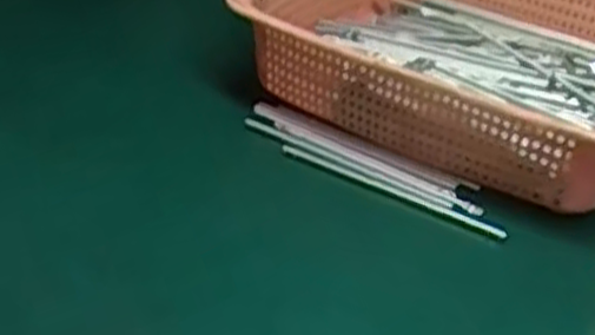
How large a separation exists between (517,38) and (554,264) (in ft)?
0.720

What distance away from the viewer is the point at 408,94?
0.559m

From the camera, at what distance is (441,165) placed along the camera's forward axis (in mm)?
569

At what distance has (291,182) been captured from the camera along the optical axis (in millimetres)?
540

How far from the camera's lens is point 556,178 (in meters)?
0.530

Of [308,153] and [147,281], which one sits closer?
[147,281]

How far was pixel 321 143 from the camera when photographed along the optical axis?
586 mm

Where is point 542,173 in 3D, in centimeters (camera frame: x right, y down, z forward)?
(14.0, 0.4, 53.4)

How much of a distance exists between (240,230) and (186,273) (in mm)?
44

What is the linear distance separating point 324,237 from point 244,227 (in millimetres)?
43

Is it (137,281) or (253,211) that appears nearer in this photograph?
(137,281)

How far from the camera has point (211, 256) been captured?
0.473 meters

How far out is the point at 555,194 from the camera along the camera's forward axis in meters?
0.538

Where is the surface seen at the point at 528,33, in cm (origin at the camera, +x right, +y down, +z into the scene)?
(17.4, -10.1, 70.1)

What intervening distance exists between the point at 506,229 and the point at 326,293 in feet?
0.451

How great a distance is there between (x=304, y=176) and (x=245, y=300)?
12.3cm

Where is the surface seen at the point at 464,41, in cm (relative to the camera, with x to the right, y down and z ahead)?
(12.0, -9.0, 66.7)

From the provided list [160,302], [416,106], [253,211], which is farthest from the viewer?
[416,106]

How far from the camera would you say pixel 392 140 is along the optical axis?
1.906ft

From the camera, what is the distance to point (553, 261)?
51.7cm

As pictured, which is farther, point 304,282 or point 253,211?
point 253,211

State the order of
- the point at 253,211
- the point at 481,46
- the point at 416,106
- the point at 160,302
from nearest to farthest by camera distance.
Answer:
the point at 160,302
the point at 253,211
the point at 416,106
the point at 481,46

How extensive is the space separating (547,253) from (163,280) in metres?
0.216
